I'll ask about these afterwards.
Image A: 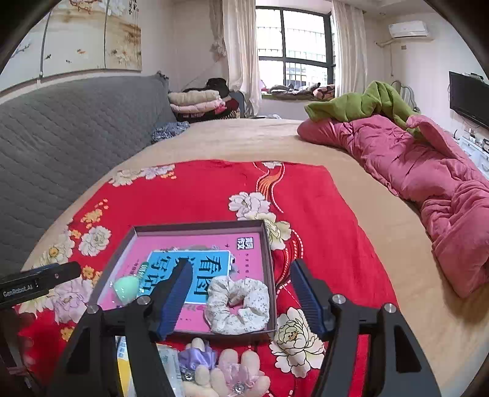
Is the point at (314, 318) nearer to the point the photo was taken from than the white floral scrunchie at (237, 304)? yes
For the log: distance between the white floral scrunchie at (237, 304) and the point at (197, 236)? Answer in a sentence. The point at (197, 236) lies at a distance from the white floral scrunchie at (237, 304) of about 18.6 cm.
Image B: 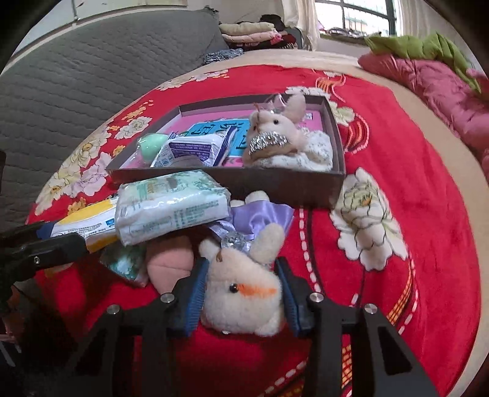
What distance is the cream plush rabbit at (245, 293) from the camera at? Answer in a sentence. The camera sees the cream plush rabbit at (245, 293) at a depth of 9.1 cm.
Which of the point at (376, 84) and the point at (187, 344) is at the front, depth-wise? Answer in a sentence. Checking the point at (376, 84) against the point at (187, 344), the one with less depth is the point at (187, 344).
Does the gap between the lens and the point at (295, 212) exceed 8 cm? yes
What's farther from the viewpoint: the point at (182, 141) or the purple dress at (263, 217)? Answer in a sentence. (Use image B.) Comparing how far the point at (182, 141) and the purple dress at (263, 217) are from the camera, the farther is the point at (182, 141).
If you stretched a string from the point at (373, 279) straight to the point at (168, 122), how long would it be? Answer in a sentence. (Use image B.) The point at (373, 279) and the point at (168, 122) are 40.8 cm apart.
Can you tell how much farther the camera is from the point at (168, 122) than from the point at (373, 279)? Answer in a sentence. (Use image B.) Along the optical axis, the point at (168, 122) is offset behind the point at (373, 279) by 22.8 cm.
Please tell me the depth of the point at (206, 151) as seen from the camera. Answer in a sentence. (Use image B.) From the lens, the point at (206, 151) is about 18.3 cm away.
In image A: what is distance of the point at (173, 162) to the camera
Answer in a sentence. The camera's distance to the point at (173, 162) comes out to 76.8 cm.
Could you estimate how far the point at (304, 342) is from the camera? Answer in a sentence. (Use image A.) The distance from the camera to the point at (304, 342) is 18.6 cm.
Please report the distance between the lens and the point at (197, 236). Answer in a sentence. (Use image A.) Along the camera's viewing axis, the point at (197, 236) is 39.2 cm out.
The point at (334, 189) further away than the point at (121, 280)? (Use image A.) yes
